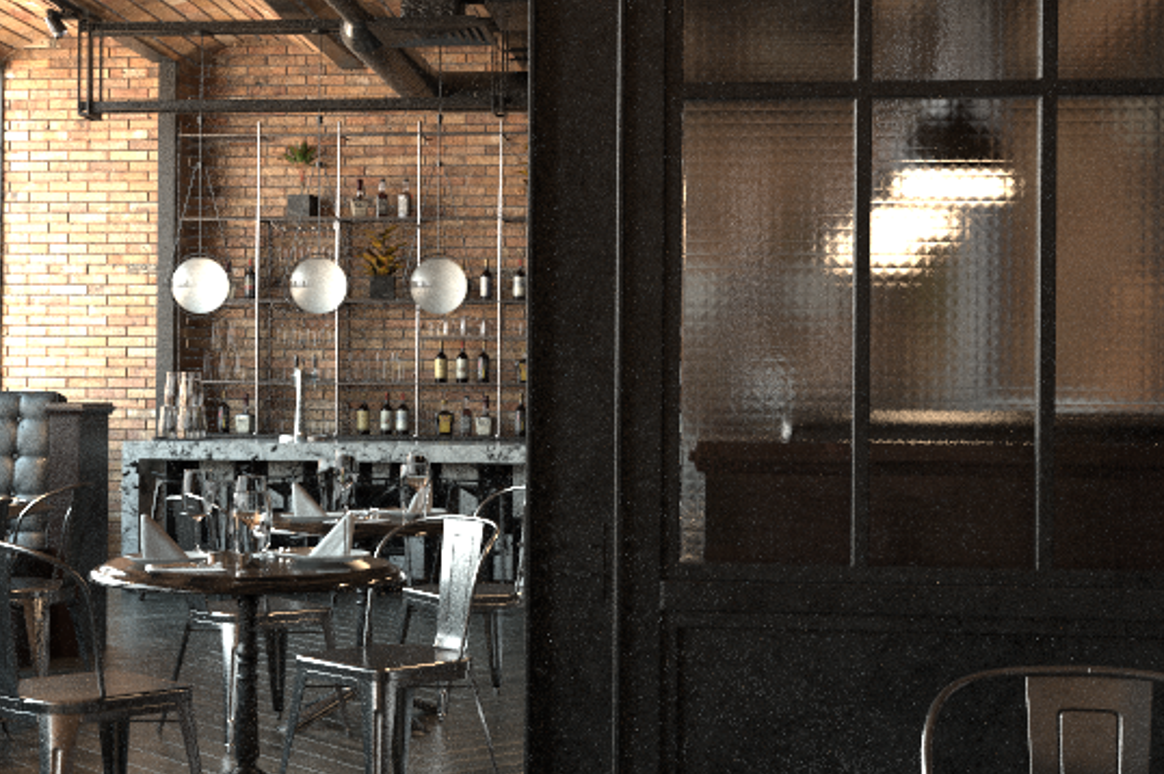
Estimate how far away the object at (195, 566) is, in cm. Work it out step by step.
Endpoints: (143, 566), (236, 566)
Physical span ≈ 24.6 cm
Span in pixels = 236 - 143 = 93 px
Focal length ≈ 1920 px
Distance = focal length · physical span / span in pixels = 1920 · 24.6 / 93 = 507.9 cm
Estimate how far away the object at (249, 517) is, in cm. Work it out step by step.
Endpoints: (251, 473), (251, 553)
Physical span ≈ 21.6 cm
Span in pixels = 553 - 473 = 80 px
Distance = focal length · physical span / span in pixels = 1920 · 21.6 / 80 = 518.4 cm
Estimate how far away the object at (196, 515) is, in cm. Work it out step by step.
Endpoints: (194, 470), (194, 550)
Physical span ≈ 22.5 cm
Span in pixels = 550 - 470 = 80 px
Distance = focal length · physical span / span in pixels = 1920 · 22.5 / 80 = 540.0 cm
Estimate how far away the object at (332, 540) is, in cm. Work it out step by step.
Endpoints: (358, 512), (316, 558)
Physical span ≈ 17.2 cm
Span in pixels = √((358 - 316)² + (558 - 512)²) = 62 px
Distance = focal length · physical span / span in pixels = 1920 · 17.2 / 62 = 532.6 cm
